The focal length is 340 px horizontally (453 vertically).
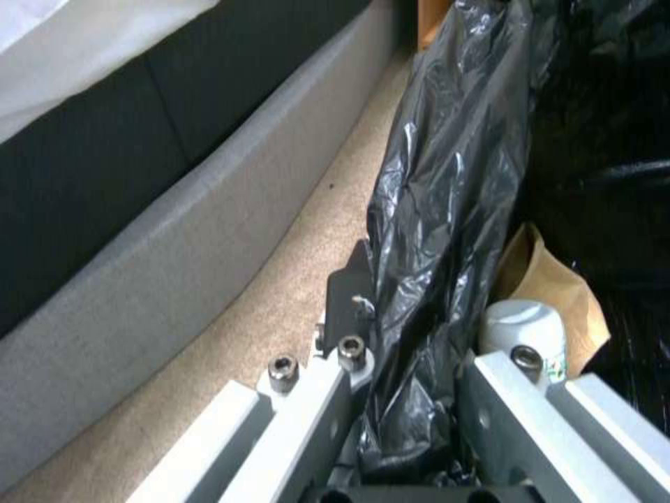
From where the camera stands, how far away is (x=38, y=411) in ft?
1.399

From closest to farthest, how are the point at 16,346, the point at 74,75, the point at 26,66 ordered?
1. the point at 26,66
2. the point at 74,75
3. the point at 16,346

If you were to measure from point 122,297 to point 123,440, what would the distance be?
0.160 meters

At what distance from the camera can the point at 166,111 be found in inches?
16.61

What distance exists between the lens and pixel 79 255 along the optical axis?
389 millimetres

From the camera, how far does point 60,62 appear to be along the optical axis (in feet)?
0.990

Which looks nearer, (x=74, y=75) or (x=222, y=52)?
(x=74, y=75)

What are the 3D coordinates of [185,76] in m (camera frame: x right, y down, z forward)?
(-0.190, -0.170, 0.427)

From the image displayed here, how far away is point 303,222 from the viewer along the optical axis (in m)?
0.676

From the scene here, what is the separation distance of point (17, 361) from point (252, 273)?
31.6cm

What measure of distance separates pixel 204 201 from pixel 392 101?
577 mm

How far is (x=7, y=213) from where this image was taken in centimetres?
32.3

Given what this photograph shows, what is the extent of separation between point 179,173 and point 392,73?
2.251 ft

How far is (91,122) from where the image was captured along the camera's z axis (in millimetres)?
355

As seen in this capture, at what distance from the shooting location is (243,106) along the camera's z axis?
52.2cm

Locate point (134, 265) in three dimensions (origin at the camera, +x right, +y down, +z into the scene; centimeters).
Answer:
(-25.6, 0.9, 43.0)

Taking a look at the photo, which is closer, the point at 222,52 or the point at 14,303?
the point at 14,303

